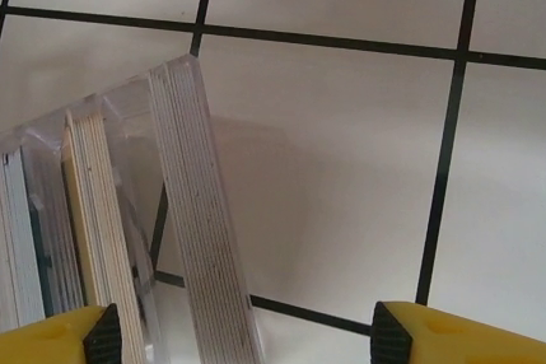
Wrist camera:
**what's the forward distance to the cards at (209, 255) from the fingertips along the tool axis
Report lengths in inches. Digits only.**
1.1

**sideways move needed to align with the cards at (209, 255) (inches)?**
0.3 to the left

